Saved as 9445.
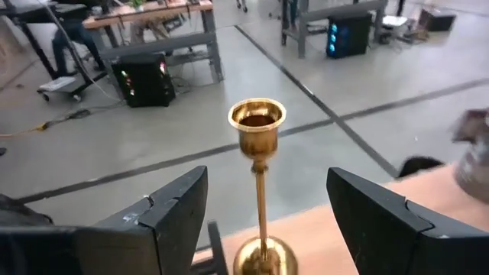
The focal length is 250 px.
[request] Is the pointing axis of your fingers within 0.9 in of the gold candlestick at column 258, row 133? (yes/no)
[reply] Yes.
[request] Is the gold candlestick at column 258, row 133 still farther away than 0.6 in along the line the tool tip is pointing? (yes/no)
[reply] Yes.
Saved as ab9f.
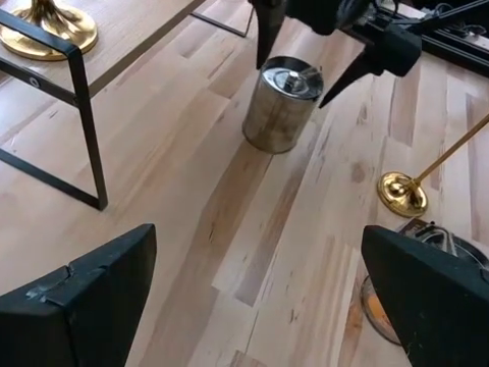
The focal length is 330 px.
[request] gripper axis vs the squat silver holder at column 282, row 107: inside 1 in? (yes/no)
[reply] No.
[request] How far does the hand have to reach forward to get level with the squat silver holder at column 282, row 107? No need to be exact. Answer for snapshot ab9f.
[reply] 11 in.
